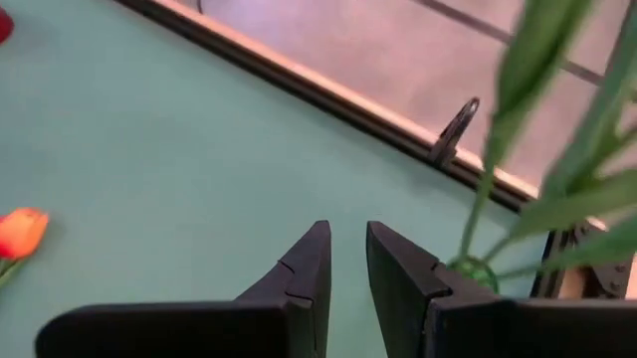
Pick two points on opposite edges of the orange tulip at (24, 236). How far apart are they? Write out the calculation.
True size ≈ 4.5 cm
Edges: (24, 208), (24, 257)
Apparent size = 257 − 208 = 49 px
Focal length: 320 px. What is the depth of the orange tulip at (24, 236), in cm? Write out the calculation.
Depth = focal length × true size ÷ apparent size = 320 × 4.5 ÷ 49 = 29.4 cm
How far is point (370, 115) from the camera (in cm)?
37.8
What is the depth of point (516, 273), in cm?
32.4
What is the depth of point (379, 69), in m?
1.48
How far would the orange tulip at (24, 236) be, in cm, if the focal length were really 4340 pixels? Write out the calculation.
Depth = focal length × true size ÷ apparent size = 4340 × 4.5 ÷ 49 = 398.6 cm
